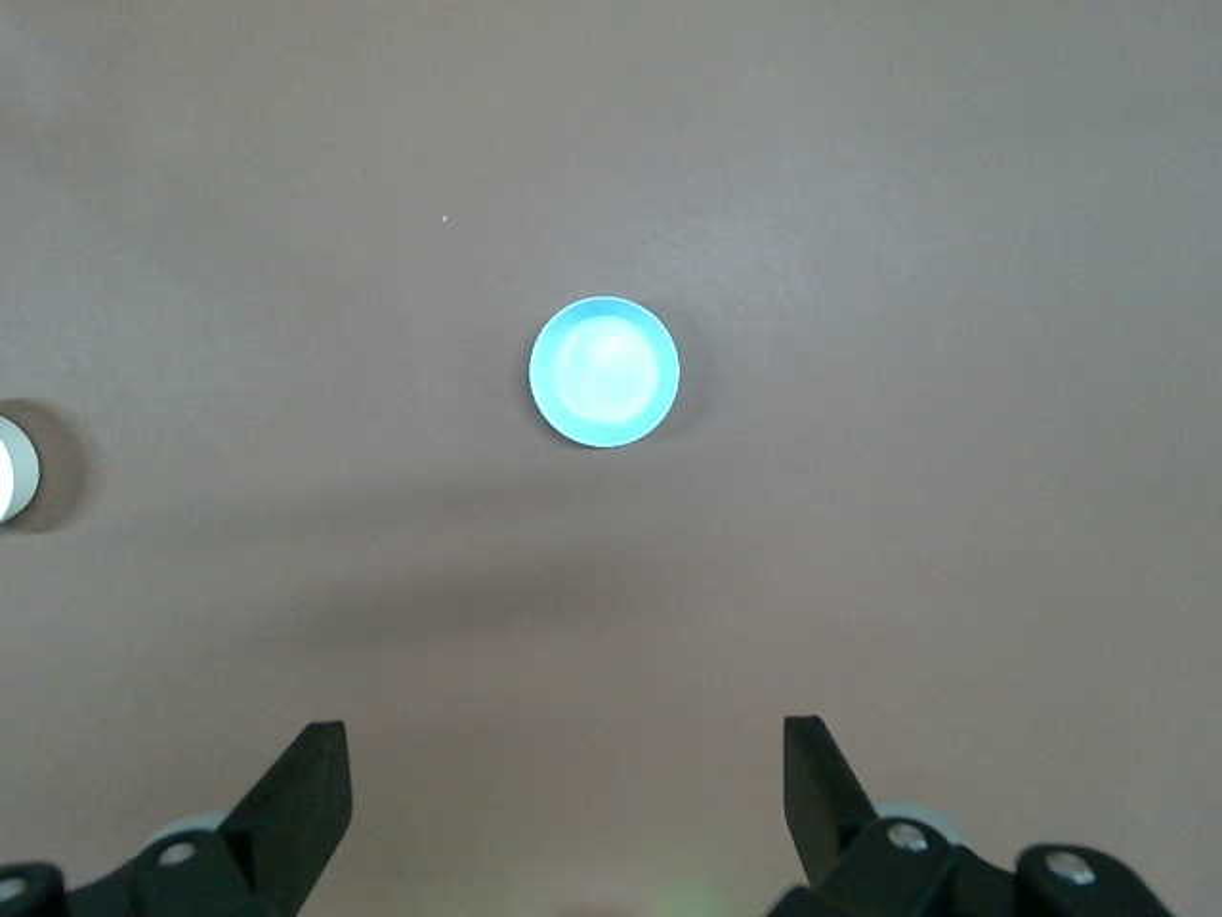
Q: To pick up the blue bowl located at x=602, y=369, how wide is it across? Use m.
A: 0.125 m
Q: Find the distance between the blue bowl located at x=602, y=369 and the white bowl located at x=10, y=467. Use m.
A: It's about 0.494 m.
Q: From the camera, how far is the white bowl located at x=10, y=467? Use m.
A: About 0.602 m from the camera.
